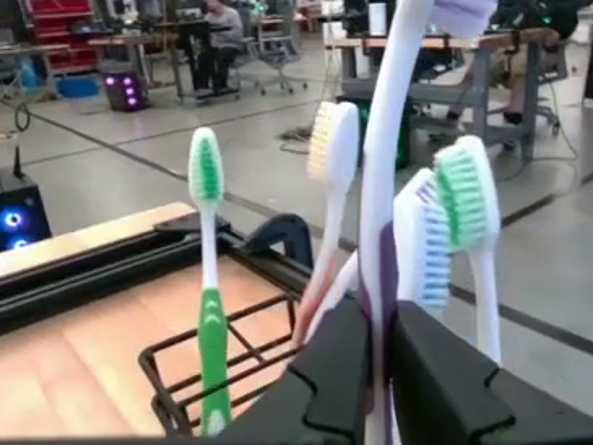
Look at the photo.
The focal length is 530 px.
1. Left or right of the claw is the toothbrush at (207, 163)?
Hmm, left.
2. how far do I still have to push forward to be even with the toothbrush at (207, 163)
8.0cm in the pointing direction.
